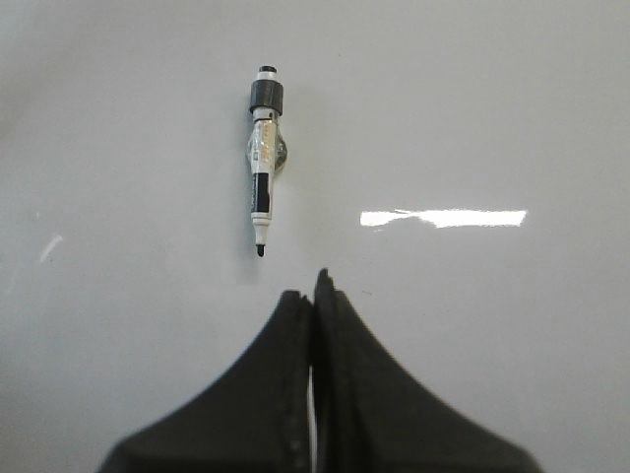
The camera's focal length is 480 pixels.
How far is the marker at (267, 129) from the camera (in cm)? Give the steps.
True size: about 11.8 cm
Endpoints: (267, 66), (267, 229)
Size in the image = 229 - 66 = 163 px
Depth = focal length * true size / size in the image = 480 * 11.8 / 163 = 34.7 cm
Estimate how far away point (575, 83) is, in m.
0.372
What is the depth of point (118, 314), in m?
0.359
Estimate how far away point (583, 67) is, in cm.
37.3
